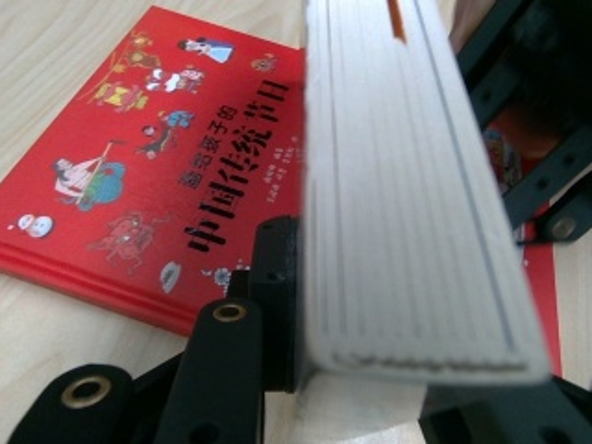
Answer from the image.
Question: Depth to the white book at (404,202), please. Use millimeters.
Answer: Roughly 64 mm.

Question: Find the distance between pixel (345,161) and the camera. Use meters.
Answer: Roughly 0.067 m.

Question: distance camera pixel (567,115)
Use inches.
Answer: Roughly 5.4 in.

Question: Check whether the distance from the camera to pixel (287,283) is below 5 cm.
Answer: No.

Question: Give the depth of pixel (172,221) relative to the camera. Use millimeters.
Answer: Roughly 170 mm.

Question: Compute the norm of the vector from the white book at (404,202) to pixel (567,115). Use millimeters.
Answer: Roughly 110 mm.

